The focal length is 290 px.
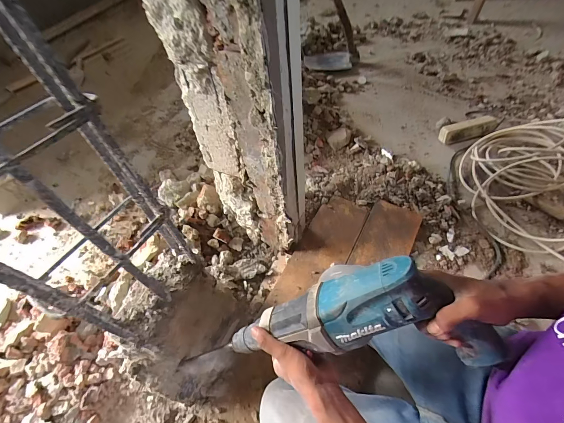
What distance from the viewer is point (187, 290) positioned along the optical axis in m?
0.535

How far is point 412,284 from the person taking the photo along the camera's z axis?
34.0 cm

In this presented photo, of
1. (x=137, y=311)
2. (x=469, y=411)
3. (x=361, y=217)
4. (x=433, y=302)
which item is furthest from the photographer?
(x=361, y=217)

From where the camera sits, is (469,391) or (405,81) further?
(405,81)

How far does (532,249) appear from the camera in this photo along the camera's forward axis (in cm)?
81.9

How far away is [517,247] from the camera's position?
2.717 ft

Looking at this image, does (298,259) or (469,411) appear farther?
(298,259)

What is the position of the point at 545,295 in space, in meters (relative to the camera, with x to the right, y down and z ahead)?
(0.305, 0.097, 0.336)

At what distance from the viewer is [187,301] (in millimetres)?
541

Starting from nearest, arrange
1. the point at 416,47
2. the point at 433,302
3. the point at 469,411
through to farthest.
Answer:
the point at 433,302, the point at 469,411, the point at 416,47

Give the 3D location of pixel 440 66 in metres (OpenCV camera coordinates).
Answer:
(0.759, -0.695, 1.389)

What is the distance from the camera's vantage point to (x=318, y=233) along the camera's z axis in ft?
2.976

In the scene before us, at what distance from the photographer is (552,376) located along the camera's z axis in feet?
1.002

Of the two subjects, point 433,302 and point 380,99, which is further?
point 380,99

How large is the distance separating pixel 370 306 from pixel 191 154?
102.9 cm

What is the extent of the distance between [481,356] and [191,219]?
2.519 feet

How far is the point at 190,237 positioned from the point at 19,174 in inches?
24.82

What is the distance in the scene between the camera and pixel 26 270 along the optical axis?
0.936 m

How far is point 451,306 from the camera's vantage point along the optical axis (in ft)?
1.087

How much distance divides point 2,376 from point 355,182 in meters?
1.093

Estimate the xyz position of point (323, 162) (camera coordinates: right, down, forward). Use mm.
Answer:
(157, -184, 1099)

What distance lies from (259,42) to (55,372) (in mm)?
870

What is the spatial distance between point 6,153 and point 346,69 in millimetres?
1467
